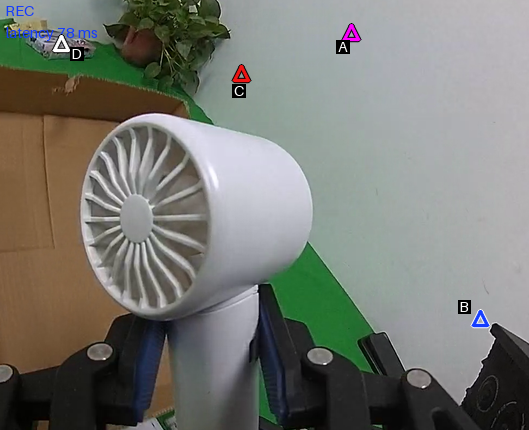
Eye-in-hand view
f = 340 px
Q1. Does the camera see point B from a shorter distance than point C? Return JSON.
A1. {"estimate": true}

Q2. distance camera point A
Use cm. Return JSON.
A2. {"estimate_cm": 68.4}

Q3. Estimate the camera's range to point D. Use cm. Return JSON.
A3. {"estimate_cm": 70.7}

